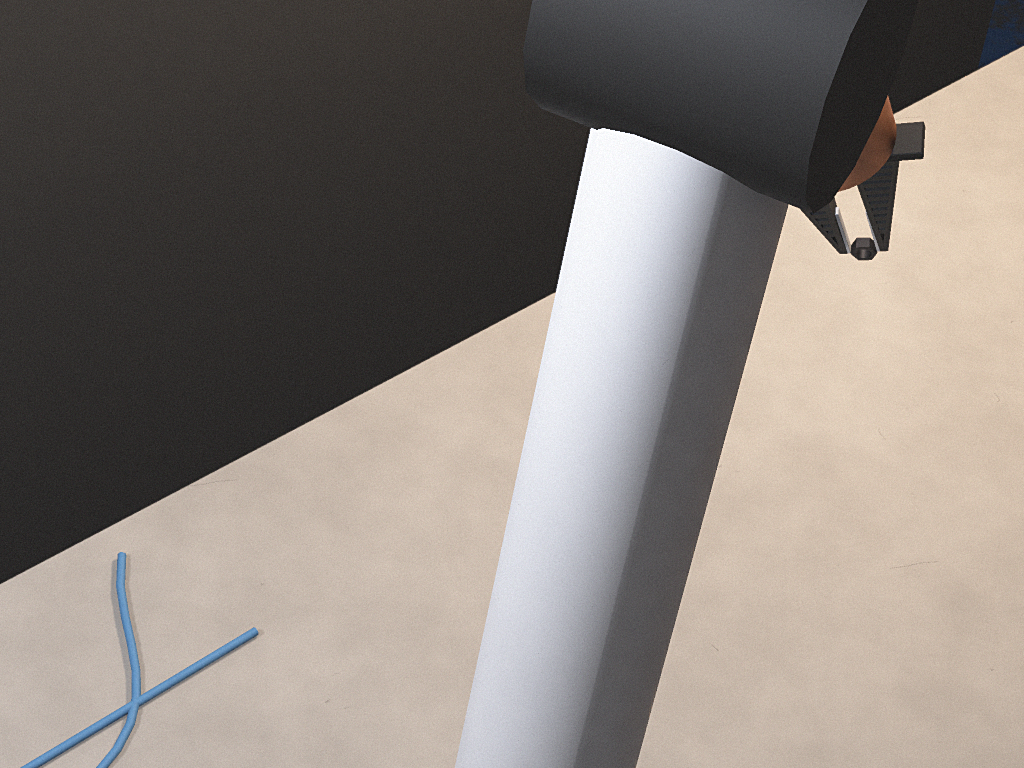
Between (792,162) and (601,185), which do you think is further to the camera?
(601,185)

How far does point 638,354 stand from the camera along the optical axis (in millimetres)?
916

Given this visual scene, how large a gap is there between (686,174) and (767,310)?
782 millimetres

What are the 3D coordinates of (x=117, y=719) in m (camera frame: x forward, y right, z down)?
(1.365, -0.228, 0.194)

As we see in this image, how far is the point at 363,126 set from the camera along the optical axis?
181.6cm

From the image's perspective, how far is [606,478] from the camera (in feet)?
3.116

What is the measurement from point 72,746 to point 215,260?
21.24 inches

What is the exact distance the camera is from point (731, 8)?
0.827m

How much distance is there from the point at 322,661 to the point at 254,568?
0.083 m

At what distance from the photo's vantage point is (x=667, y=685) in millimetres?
1411

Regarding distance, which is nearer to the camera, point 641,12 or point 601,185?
point 641,12

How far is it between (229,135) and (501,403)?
0.319m

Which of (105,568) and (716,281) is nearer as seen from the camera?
(716,281)

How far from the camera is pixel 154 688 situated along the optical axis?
54.26 inches

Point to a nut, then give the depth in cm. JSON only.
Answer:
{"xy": [863, 248], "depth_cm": 131.1}

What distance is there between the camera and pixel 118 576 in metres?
1.435

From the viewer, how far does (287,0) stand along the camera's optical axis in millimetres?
1675

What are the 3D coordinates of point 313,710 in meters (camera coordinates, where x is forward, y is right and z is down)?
(1.381, -0.116, 0.191)
